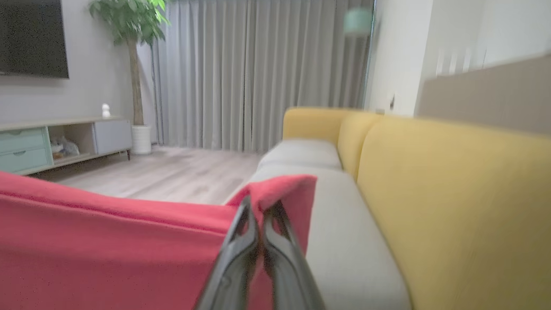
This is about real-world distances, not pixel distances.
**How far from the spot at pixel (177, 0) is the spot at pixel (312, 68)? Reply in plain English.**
2.06 metres or so.

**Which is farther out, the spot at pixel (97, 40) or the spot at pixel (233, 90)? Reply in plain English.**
That's the spot at pixel (233, 90).

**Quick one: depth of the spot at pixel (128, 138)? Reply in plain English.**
The depth is 2.92 metres.

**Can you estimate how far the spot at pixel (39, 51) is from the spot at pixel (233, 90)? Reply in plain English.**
About 2.17 metres apart.

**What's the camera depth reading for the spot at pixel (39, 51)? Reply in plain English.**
Maybe 2.12 metres.

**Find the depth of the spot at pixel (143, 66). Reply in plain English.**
Maybe 3.67 metres.

